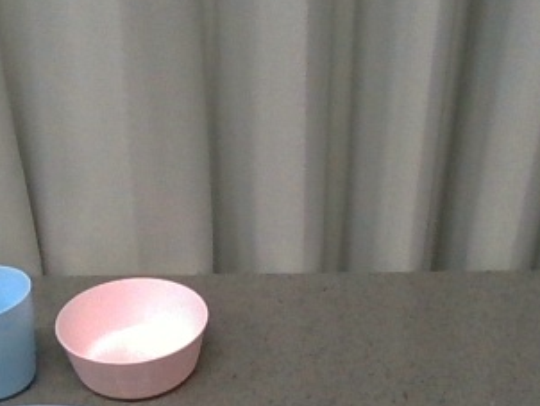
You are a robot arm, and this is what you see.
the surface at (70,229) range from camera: 694 millimetres.
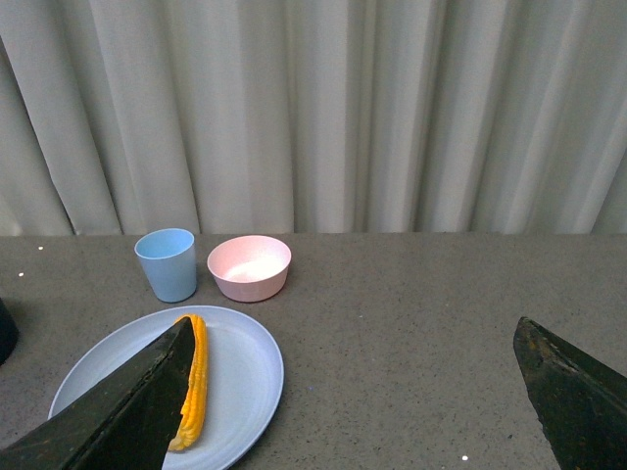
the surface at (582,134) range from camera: 637 millimetres.
